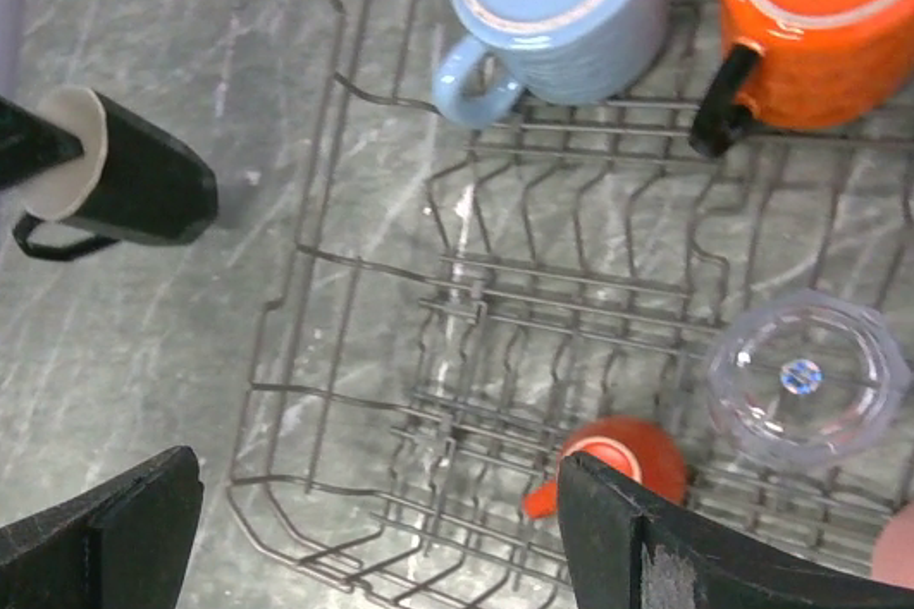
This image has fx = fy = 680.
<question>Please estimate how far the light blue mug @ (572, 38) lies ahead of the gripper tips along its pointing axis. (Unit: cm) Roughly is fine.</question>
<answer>23 cm</answer>
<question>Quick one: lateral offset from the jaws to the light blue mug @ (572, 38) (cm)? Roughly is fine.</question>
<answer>right 8 cm</answer>
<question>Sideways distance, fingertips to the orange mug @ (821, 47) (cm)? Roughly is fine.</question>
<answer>right 17 cm</answer>
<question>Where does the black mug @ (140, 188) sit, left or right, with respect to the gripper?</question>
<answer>left</answer>
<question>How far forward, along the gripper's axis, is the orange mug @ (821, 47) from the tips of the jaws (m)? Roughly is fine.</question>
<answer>0.19 m</answer>
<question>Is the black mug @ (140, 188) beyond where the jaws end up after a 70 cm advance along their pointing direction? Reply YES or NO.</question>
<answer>NO</answer>
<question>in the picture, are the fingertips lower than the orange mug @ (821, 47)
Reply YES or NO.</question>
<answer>YES</answer>
